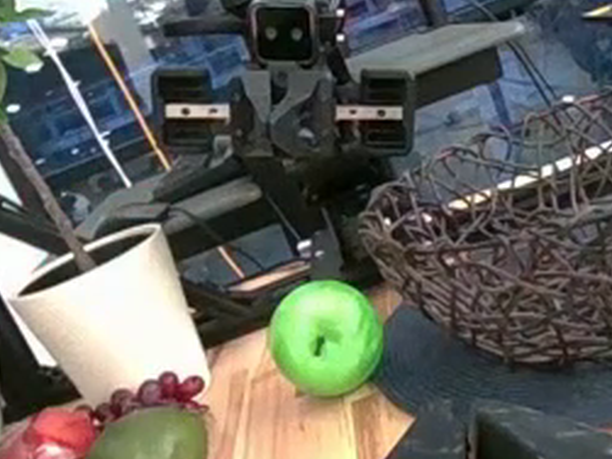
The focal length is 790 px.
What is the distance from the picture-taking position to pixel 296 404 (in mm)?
571

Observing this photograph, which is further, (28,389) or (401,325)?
(28,389)

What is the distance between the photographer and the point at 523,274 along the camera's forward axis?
1.378 feet

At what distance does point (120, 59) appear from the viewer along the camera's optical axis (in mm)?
3795

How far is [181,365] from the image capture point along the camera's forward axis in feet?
2.115

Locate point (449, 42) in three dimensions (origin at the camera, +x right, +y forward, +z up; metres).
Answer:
(0.223, 1.214, 0.283)

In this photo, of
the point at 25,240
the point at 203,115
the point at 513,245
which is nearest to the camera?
the point at 513,245

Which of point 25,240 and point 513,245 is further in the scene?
point 25,240

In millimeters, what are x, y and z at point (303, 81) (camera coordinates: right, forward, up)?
(0, 548, 99)

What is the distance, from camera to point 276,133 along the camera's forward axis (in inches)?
22.12

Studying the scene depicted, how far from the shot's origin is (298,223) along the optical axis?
791 millimetres

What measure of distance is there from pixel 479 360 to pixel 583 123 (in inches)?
9.13

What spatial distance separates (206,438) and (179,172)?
2.877ft

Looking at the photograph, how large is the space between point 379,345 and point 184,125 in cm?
21.2

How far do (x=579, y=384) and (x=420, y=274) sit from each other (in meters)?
0.111

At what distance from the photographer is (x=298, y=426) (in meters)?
0.536

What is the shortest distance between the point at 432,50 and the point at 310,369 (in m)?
0.798

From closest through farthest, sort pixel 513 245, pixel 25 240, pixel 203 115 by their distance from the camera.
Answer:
pixel 513 245, pixel 203 115, pixel 25 240

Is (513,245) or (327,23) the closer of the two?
(513,245)

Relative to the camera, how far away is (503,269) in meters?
0.421

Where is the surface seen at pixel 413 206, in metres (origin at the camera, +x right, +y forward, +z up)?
(0.077, 0.556, 0.016)

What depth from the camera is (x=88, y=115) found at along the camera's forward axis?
380.2 cm

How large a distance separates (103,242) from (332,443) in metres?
0.319
